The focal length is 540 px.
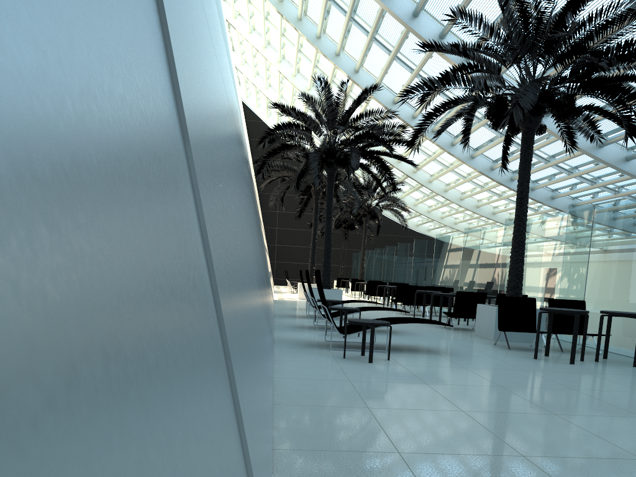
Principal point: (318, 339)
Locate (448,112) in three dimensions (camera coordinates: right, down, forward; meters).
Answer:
(4.89, -8.51, 20.35)

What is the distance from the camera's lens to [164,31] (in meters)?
1.74

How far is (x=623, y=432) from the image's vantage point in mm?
4231

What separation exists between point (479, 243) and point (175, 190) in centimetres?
1554

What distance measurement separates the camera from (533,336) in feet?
34.3

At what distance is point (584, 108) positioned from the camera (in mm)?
10454

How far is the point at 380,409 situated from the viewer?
4526 mm

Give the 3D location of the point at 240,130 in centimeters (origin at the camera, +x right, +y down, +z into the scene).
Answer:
(-174, -469, 1217)

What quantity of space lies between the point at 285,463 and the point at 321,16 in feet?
66.2

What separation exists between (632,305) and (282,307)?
9.94 m

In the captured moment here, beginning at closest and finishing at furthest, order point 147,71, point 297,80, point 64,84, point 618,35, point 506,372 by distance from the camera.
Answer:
1. point 64,84
2. point 147,71
3. point 506,372
4. point 618,35
5. point 297,80

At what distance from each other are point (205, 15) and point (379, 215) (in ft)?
81.5

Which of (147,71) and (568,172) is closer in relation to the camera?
(147,71)

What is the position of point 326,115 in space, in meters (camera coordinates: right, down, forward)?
(0.23, -6.07, 14.66)

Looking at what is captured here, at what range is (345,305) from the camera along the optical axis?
756 inches

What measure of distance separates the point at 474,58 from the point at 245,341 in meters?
9.52

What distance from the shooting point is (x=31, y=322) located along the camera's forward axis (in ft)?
1.59

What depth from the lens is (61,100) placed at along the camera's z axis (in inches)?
26.2

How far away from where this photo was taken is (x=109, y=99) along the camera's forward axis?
2.96ft

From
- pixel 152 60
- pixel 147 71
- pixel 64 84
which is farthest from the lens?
pixel 152 60

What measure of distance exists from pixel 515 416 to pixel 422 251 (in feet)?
57.8

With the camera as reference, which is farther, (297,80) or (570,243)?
(297,80)

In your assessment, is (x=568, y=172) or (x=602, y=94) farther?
(x=568, y=172)
